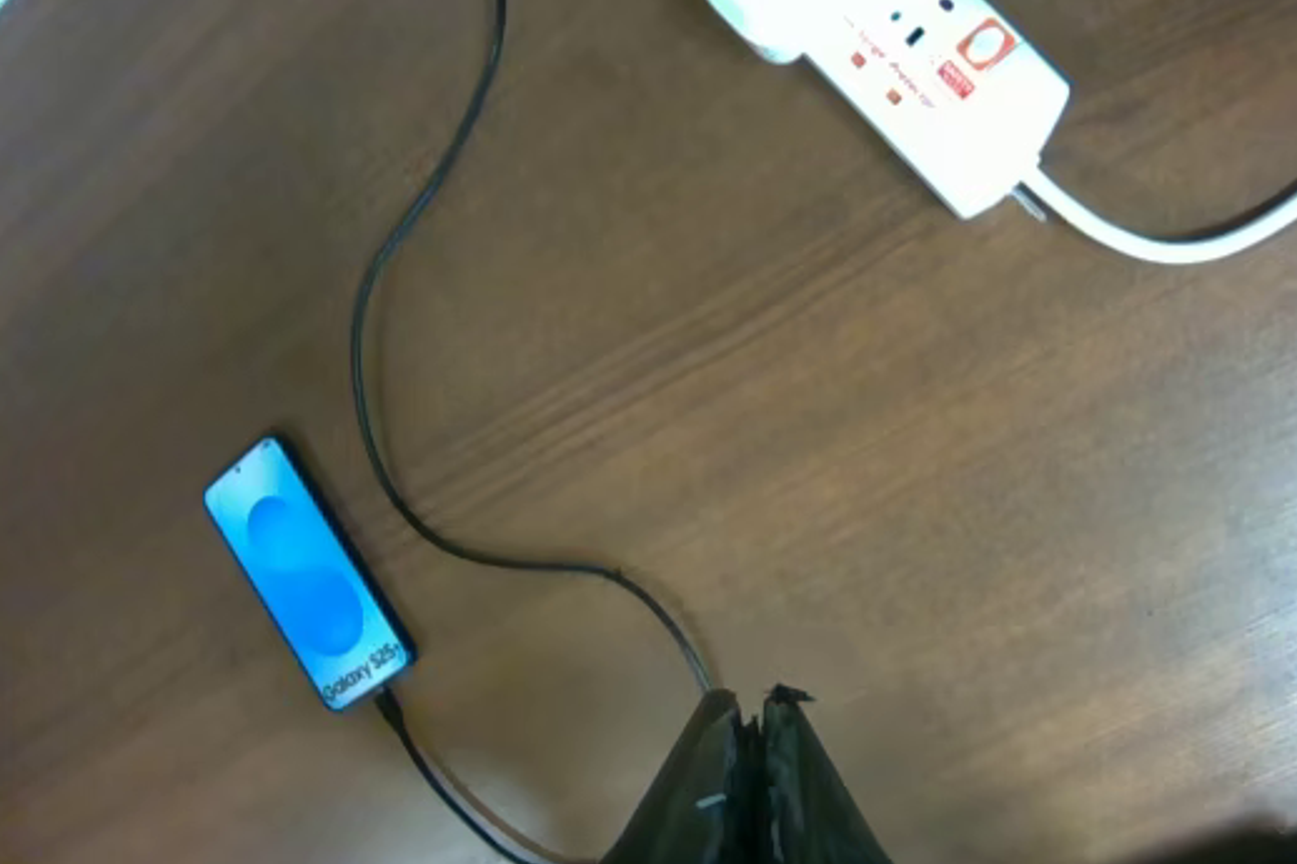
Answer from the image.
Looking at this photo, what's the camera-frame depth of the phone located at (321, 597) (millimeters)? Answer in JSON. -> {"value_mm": 476}
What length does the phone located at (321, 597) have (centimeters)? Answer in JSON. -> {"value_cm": 15.8}
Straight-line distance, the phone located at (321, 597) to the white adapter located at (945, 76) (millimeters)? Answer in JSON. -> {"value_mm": 437}
